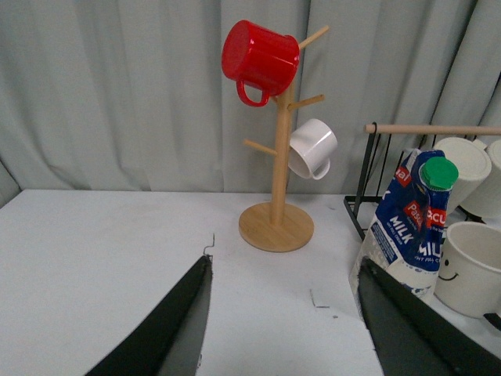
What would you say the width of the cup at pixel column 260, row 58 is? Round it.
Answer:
0.09 meters.
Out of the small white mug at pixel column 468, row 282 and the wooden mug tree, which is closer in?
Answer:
The small white mug.
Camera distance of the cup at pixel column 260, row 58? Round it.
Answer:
0.34 meters.
